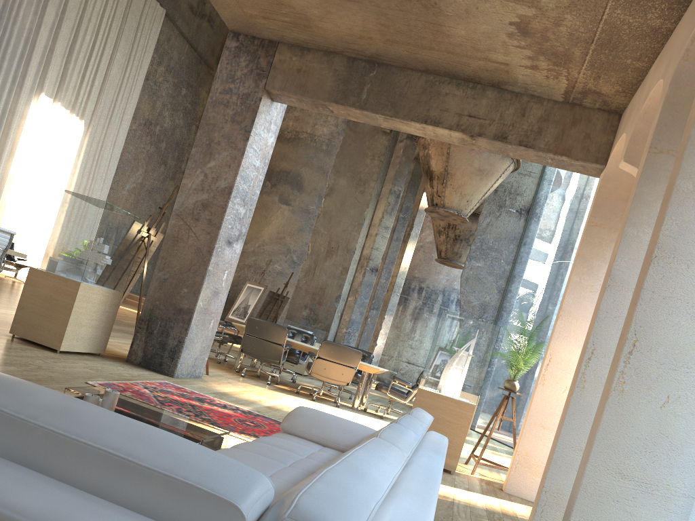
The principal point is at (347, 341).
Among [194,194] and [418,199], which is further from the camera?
[418,199]

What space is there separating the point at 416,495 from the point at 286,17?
18.9 ft

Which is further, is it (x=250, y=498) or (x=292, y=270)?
(x=292, y=270)

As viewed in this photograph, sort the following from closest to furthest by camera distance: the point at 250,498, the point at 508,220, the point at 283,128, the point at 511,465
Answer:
the point at 250,498 < the point at 511,465 < the point at 508,220 < the point at 283,128

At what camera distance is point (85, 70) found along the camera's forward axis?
1537cm

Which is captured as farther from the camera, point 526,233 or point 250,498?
point 526,233

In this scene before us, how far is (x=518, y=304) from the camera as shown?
4202 centimetres

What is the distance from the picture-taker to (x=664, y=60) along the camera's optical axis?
4.41 m

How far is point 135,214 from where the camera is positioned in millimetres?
19504

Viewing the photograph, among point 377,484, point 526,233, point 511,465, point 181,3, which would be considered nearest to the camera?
point 377,484

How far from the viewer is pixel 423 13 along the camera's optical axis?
16.9ft

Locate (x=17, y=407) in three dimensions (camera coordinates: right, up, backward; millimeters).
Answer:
(-514, -103, -930)

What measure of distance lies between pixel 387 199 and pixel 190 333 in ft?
22.8

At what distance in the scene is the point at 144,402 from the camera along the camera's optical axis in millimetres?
3536

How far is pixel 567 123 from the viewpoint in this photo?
5888 mm

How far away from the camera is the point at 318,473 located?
1.04 meters

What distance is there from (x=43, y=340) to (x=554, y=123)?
544cm

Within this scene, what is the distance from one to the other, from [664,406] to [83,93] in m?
16.6

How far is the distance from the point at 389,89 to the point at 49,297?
4.03 metres

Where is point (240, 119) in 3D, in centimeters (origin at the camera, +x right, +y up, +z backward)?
(-117, 244, -654)

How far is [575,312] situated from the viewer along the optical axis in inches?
229

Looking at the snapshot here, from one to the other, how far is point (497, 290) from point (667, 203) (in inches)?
367

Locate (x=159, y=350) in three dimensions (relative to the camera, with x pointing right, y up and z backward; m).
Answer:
(-2.07, -0.10, -6.56)
